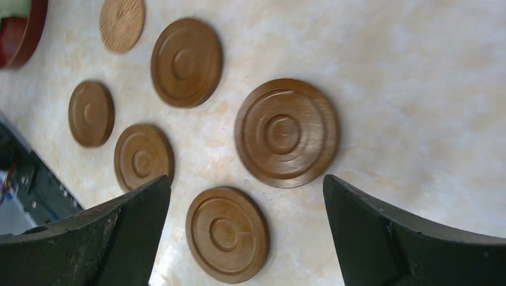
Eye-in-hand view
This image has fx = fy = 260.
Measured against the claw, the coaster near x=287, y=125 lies right.
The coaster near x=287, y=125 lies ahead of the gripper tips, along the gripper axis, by 10.1 cm.
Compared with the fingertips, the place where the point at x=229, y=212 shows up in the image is lower.
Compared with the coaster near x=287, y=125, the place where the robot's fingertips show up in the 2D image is lower.
